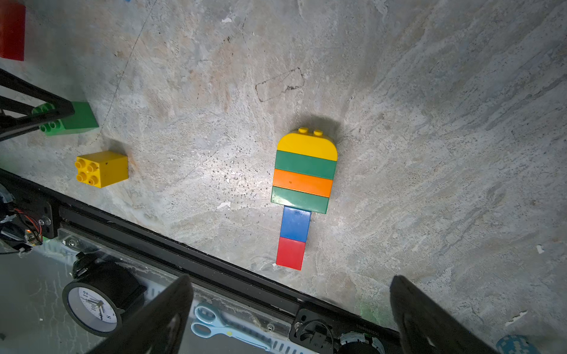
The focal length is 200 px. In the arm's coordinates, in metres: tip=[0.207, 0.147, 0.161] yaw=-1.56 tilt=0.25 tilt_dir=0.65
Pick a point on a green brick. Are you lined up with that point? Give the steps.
Green brick: pixel (80, 119)
Where the gripper would land: (307, 192)
Offset right in the picture ≈ -0.296 m
Offset up in the picture ≈ 0.068 m
Picture right, in the arm's axes = (cos(yaw), sin(yaw)) = (cos(-1.56), sin(-1.56)) = (0.011, -1.000)
Picture up, in the arm's axes = (-sin(yaw), cos(yaw)) = (1.000, 0.011)
Move = offset right × picture right + offset up × picture up = -0.296 × (0.011, -1.000) + 0.068 × (1.000, 0.011) = (0.065, 0.297) m
Target = tip + move = (0.207, 0.147) + (0.065, 0.297) = (0.272, 0.444) m
Length of the move = √(0.065² + 0.297²) = 0.304 m
Lined up (within 0.02 m)? 0.304 ≥ 0.02, so no
